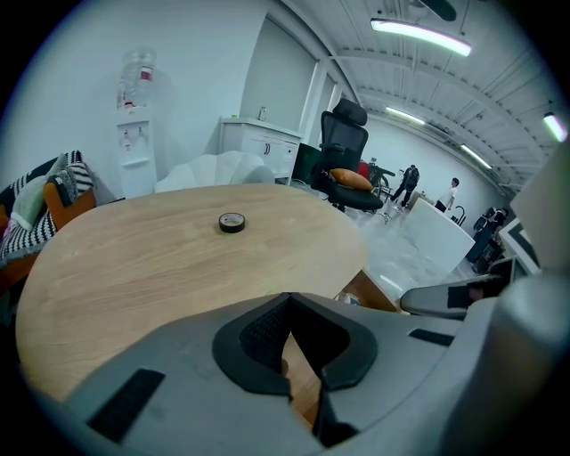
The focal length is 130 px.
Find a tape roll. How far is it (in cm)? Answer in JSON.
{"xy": [232, 222], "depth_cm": 27.3}
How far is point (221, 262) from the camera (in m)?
0.208
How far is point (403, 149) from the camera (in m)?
3.279
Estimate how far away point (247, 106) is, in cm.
129.1
